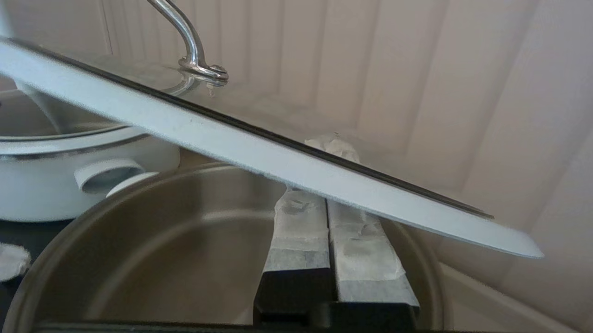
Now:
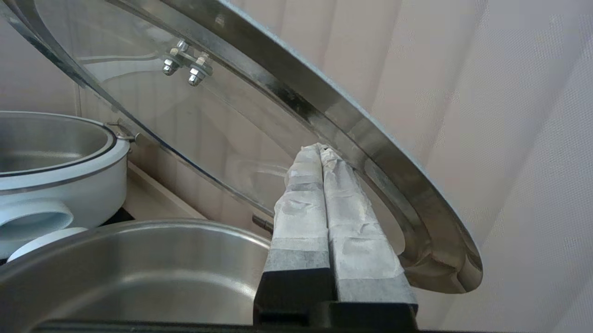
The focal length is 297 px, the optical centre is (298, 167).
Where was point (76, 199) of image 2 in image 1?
[143, 155]
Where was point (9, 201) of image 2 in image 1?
[87, 159]
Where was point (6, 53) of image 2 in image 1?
[48, 30]
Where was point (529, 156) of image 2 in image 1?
out of view
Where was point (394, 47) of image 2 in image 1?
out of view
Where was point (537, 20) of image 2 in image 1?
out of view
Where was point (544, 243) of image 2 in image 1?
out of view
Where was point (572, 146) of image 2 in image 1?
out of view
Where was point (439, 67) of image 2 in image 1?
out of view
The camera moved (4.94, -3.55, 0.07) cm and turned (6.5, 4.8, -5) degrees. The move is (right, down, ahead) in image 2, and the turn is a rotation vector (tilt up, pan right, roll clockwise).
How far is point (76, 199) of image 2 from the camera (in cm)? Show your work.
Match in image 1: (143, 155)
Lens distortion: small
Corrected for the turn = (143, 155) rotated by (-6.5, -4.8, 5) degrees = (110, 174)
Parallax in x = 110 - 76 = 34 px
Pixels from centre = 110 - 298 = -188 px
Depth = (focal length * move right - pixels from centre * move ahead) / parallax = (297 * 4.94 - (-188) * 0.07) / 34 = (1467.18 - (-13.16)) / 34 = 1480.34 / 34 = 43.5 cm
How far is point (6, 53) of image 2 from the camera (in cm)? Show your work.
Match in image 1: (48, 30)
Lens distortion: small
Corrected for the turn = (48, 30) rotated by (-6.5, -4.8, 5) degrees = (29, 38)
Parallax in x = 29 - 6 = 23 px
Pixels from centre = 29 - 298 = -269 px
Depth = (focal length * move right - pixels from centre * move ahead) / parallax = (297 * 4.94 - (-269) * 0.07) / 23 = (1467.18 - (-18.83)) / 23 = 1486.01 / 23 = 64.6 cm
